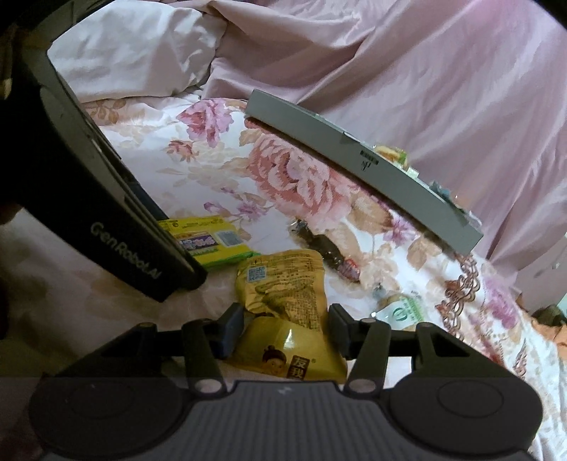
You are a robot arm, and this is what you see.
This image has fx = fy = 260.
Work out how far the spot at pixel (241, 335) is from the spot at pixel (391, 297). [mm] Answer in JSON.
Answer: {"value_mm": 159}
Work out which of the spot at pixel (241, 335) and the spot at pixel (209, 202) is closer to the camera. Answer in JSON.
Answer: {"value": "spot at pixel (241, 335)"}
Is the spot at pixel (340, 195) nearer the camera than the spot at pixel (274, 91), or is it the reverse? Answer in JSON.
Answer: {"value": "spot at pixel (340, 195)"}
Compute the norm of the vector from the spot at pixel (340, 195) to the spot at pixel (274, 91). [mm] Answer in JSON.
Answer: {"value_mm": 309}
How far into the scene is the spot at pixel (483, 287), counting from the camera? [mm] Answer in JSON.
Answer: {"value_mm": 265}
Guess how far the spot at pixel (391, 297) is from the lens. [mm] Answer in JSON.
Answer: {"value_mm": 225}
